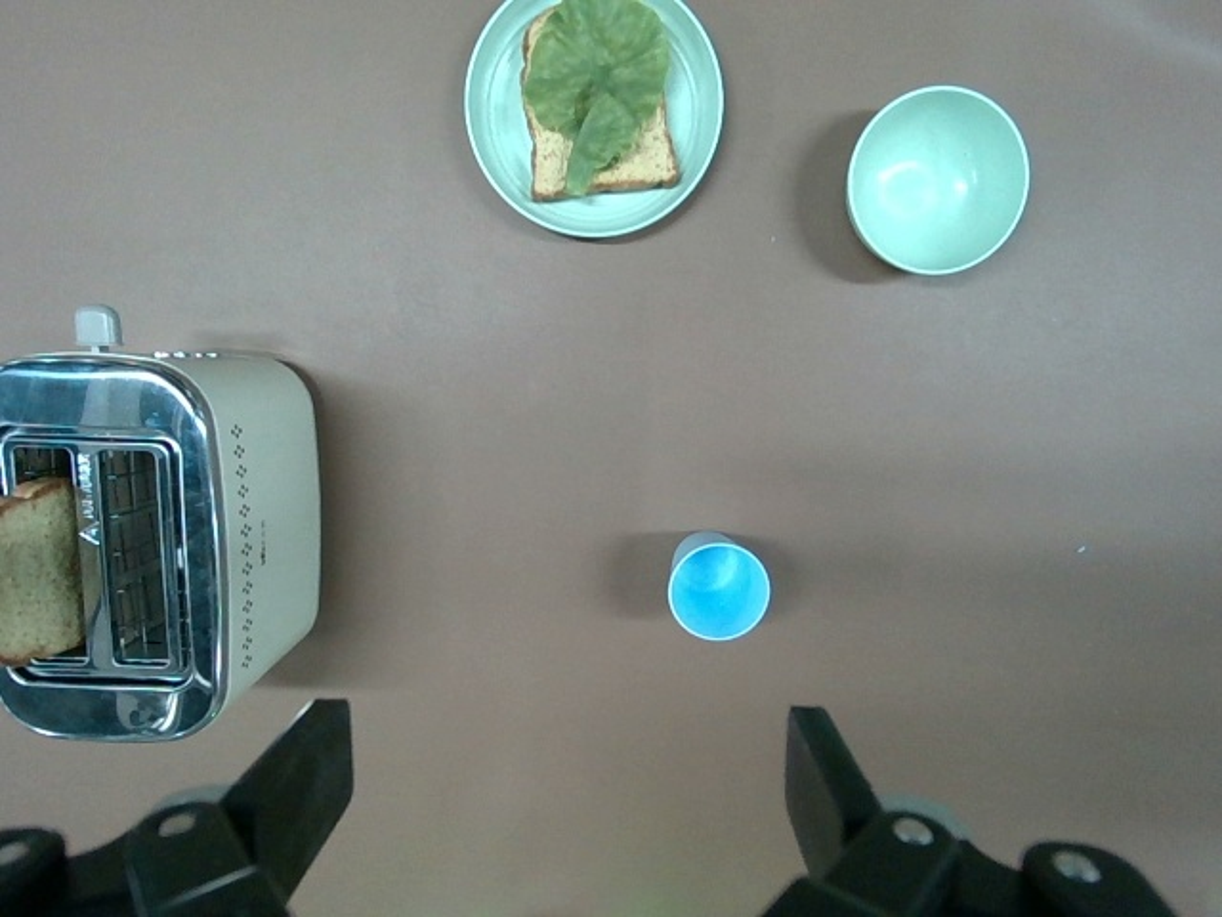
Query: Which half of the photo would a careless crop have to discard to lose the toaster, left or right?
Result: left
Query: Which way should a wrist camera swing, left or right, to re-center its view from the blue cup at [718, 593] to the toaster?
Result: left
